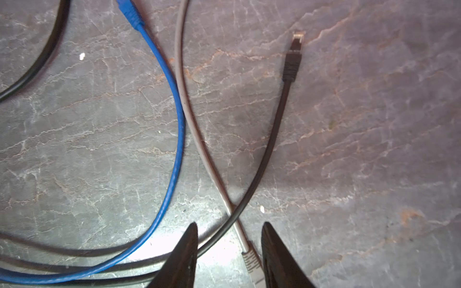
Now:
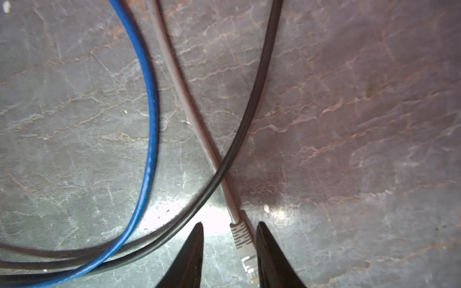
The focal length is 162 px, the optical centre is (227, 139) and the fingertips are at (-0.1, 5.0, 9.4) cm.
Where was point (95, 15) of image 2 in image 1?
[146, 65]
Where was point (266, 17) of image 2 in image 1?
[262, 75]
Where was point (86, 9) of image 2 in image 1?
[140, 62]
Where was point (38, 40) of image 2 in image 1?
[101, 79]
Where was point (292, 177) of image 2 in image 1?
[281, 184]
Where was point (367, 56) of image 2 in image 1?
[327, 102]
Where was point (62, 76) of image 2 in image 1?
[114, 104]
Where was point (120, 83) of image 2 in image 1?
[158, 111]
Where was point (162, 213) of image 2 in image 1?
[179, 212]
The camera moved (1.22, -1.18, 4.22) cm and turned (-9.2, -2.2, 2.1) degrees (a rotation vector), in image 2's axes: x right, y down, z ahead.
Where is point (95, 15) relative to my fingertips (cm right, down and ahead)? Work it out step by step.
Match in image 1: (146, 65)
Lens distortion: small
With the camera's turn undone = (146, 65) rotated by (9.2, 2.2, -2.1) degrees = (143, 36)
Shift in x = 143 - 95 = 48 px
Pixels from centre = 143 - 227 = -84 px
Depth = (focal length * move right - pixels from centre * move ahead) / shift = (162 * 1.22 - (-84) * 4.22) / 48 = (197.64 - (-354.48)) / 48 = 552.12 / 48 = 11.5 cm
Right of the camera ~ -9.4 cm
Down from the camera ~ -8.3 cm
From the fingertips = (right, down, depth) - fingertips = (-9.4, -8.3, 11.5) - (-0.1, 5.0, 9.4) = (-9.3, -13.3, 2.1) cm
Would closing now pinch that exact spot? no
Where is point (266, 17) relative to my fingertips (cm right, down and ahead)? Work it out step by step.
Match in image 1: (262, 75)
Lens distortion: small
With the camera's turn undone = (262, 75) rotated by (9.2, 2.2, -2.1) degrees = (269, 40)
Shift in y = 40 - 17 = 23 px
Pixels from centre = 40 - 139 = -99 px
Depth = (focal length * move down - pixels from centre * move ahead) / shift = (162 * (-1.18) - (-99) * 4.22) / 23 = (-191.16 - (-417.78)) / 23 = 226.62 / 23 = 9.9 cm
Right of the camera ~ 2.4 cm
Down from the camera ~ -7.0 cm
From the fingertips = (right, down, depth) - fingertips = (2.4, -7.0, 9.9) - (-0.1, 5.0, 9.4) = (2.5, -12.0, 0.5) cm
Would closing now pinch that exact spot? no
